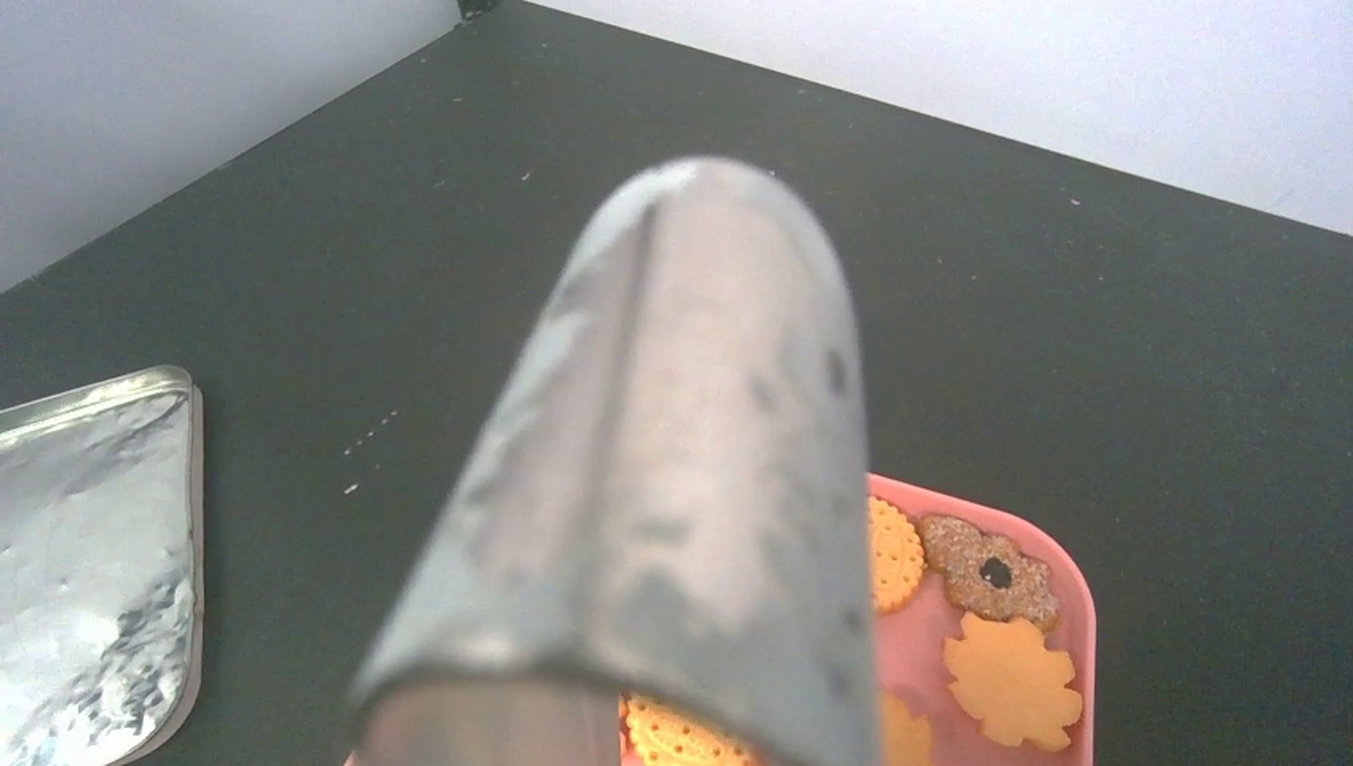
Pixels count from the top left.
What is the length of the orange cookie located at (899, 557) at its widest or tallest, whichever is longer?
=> about 3.7 cm
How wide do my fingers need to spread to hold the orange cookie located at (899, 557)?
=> about 1.9 cm
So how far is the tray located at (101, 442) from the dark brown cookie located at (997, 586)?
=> about 39.1 cm
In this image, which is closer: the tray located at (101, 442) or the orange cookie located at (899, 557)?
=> the orange cookie
